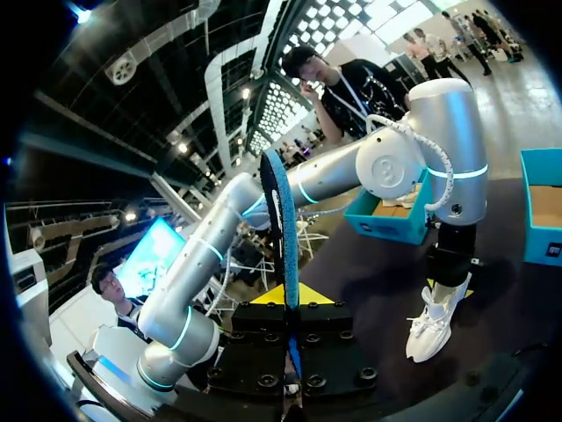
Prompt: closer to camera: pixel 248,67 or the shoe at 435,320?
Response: The shoe at 435,320.

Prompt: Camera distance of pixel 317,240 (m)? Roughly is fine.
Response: About 2.88 m.

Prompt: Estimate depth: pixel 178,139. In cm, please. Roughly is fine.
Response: About 514 cm.

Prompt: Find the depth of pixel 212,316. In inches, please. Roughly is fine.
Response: About 120 in.

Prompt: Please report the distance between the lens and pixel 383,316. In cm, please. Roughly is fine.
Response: About 47 cm.

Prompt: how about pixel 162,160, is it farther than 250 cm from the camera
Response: Yep.

